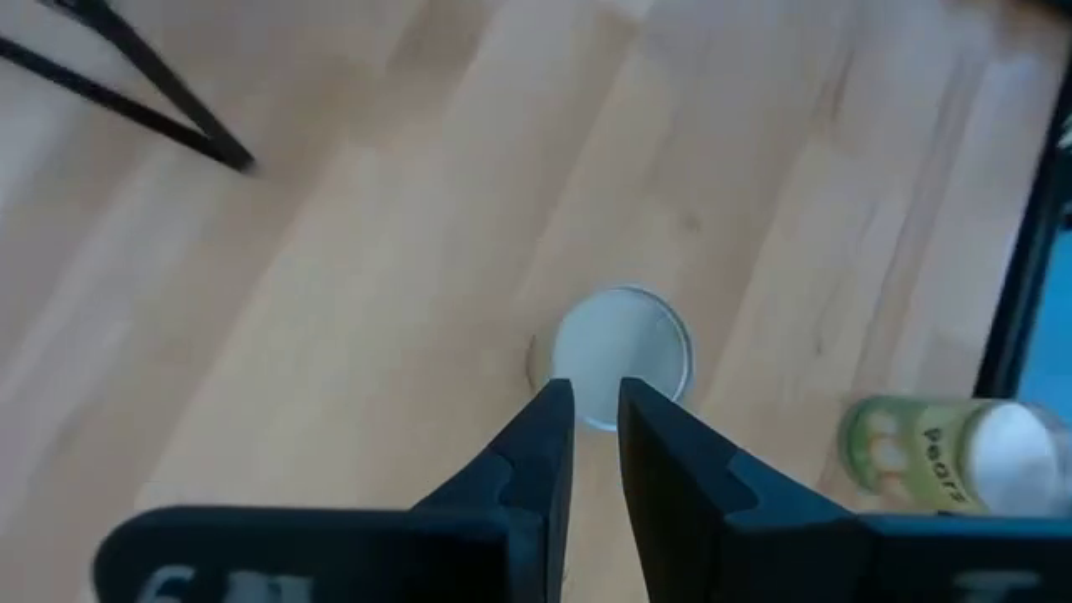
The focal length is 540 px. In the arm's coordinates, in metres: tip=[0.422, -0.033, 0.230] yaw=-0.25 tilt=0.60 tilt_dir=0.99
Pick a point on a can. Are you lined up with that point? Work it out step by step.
Can: at (620, 337)
Spot straight below the gripper: (478, 420)
Gap right in the image ~ 0.056 m
Gap up in the image ~ 0.036 m
Image right, in the arm's axes = (cos(yaw), sin(yaw)) = (cos(-0.25), sin(-0.25)) = (0.969, -0.247)
Image up, in the arm's axes = (-sin(yaw), cos(yaw)) = (0.247, 0.969)
Move = gap right * image right + gap up * image up = 0.056 * (0.969, -0.247) + 0.036 * (0.247, 0.969) = (0.063, 0.021) m
Target = tip + move = (0.422, -0.033) + (0.063, 0.021) = (0.485, -0.012) m
Distance to move = sqrt(0.063**2 + 0.021**2) = 0.066 m
Lined up (within 0.02 m)? 0.066 >= 0.02, so no
